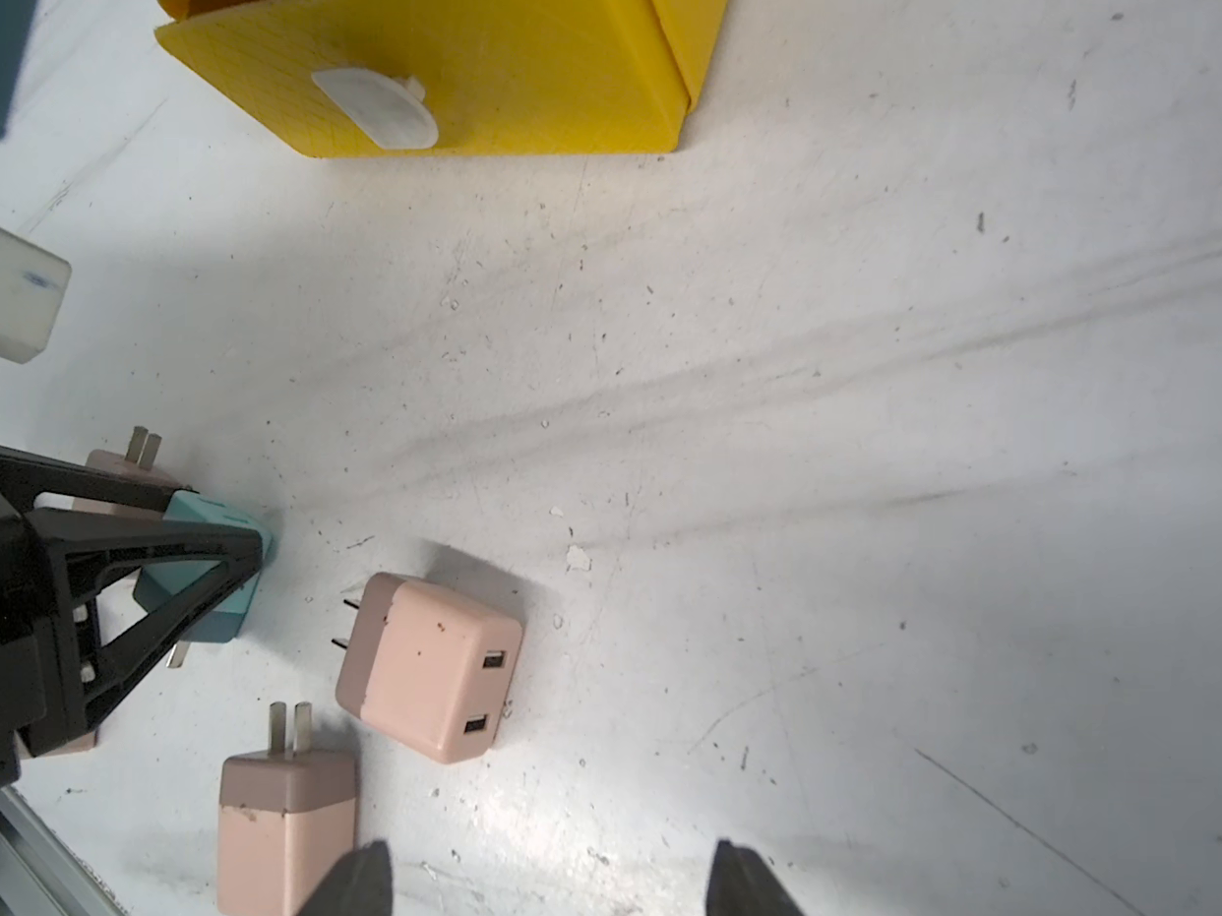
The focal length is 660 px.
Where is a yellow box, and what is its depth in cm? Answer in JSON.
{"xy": [549, 22], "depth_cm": 16.3}
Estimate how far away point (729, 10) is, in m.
0.203
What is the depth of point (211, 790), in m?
0.261
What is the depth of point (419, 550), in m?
0.228
